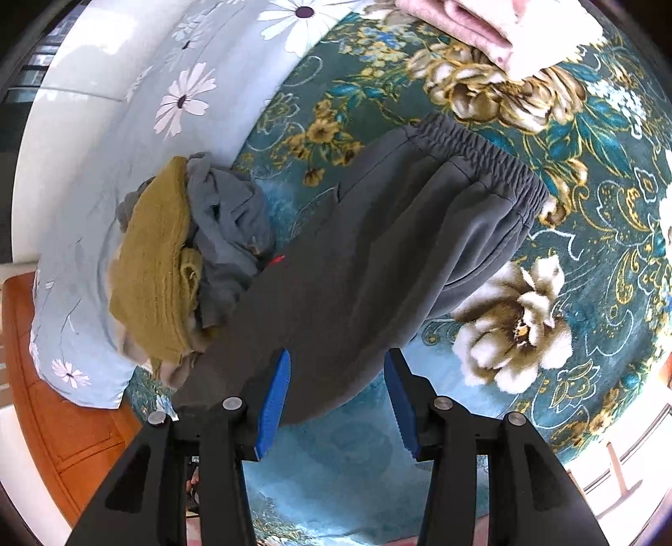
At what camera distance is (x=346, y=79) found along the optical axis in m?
0.27

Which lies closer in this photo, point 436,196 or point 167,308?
point 436,196

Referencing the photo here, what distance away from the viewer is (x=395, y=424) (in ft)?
1.01

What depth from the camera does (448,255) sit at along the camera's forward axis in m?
0.19

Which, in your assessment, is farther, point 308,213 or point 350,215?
point 308,213

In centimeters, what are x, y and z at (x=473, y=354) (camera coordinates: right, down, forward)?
(15.5, 7.3, 25.4)

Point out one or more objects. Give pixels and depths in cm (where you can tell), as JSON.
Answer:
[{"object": "bed", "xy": [567, 177]}, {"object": "gray pants", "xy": [378, 260], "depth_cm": 23.2}]

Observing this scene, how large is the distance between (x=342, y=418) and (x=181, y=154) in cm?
50.6

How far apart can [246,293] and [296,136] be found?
0.23 metres

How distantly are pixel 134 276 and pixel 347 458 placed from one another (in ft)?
1.46

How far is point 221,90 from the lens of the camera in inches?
11.76

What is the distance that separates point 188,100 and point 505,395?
26.94 inches

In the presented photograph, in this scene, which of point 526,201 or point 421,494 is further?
point 421,494

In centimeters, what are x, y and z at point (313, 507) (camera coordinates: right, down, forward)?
(-4.6, 45.9, 39.8)

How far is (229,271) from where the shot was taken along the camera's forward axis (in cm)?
32.9

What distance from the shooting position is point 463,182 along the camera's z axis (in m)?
0.18

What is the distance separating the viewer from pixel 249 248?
32.2 centimetres

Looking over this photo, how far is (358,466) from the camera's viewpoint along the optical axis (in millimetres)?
338
